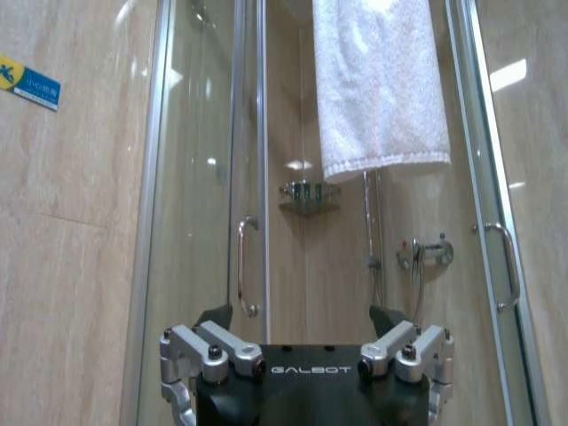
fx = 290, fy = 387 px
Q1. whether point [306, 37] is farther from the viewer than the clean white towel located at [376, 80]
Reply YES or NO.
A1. YES.

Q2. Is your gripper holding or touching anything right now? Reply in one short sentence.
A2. No, your gripper isn't holding or touching anything.

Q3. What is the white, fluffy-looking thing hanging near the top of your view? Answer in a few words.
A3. A white towel

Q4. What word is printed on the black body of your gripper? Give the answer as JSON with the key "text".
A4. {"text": "GALBOT"}

